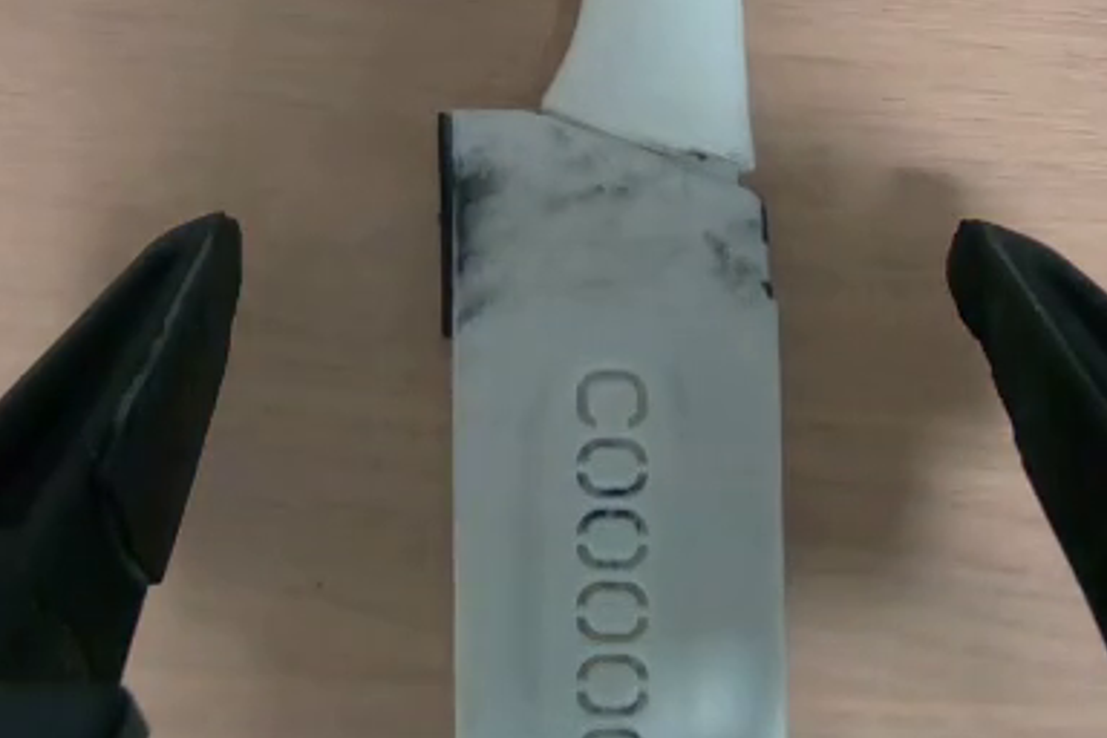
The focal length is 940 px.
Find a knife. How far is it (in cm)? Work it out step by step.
Position in the image: (603, 217)
Endpoints: (446, 266), (769, 257)
Apparent size = √((769 - 446)² + (266 - 257)²) = 323 px
Real size ≈ 4.2 cm
Distance from the camera = focal length × real size / apparent size = 940 × 4.2 / 323 = 12.2 cm
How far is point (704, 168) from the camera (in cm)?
12.5
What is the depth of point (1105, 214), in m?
0.14
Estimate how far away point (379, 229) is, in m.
0.14
